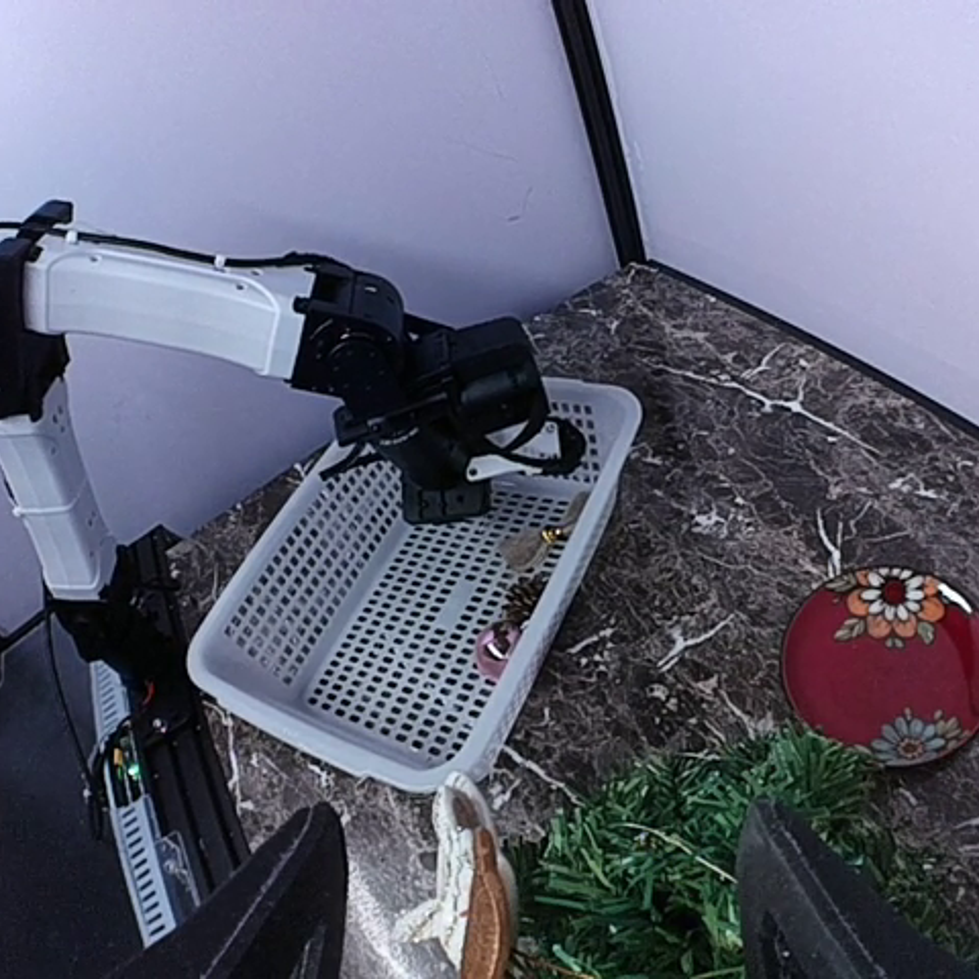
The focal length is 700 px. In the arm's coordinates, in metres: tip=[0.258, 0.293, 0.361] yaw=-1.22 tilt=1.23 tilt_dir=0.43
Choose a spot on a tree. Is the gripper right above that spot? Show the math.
Tree: pixel (702, 880)
Where the gripper would land: (629, 937)
Error right in the picture ≈ 0.022 m
Error up in the picture ≈ 0.016 m
Picture right, in the arm's axes = (cos(yaw), sin(yaw)) = (cos(-1.22), sin(-1.22)) = (0.344, -0.939)
Picture up, in the arm's axes = (-sin(yaw), cos(yaw)) = (0.939, 0.344)
Move = error right × picture right + error up × picture up = 0.022 × (0.344, -0.939) + 0.016 × (0.939, 0.344) = (0.023, -0.015) m
Target = tip + move = (0.258, 0.293) + (0.023, -0.015) = (0.281, 0.278) m
Distance to move = √(0.023² + (-0.015)²) = 0.027 m
Lined up (within 0.02 m)? 0.027 ≥ 0.02, so no
